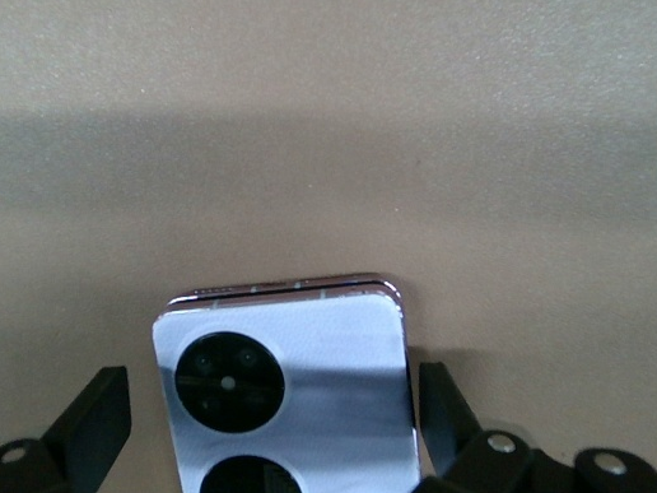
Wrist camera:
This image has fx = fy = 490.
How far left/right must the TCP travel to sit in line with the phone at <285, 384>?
0.004 metres right, roughly.

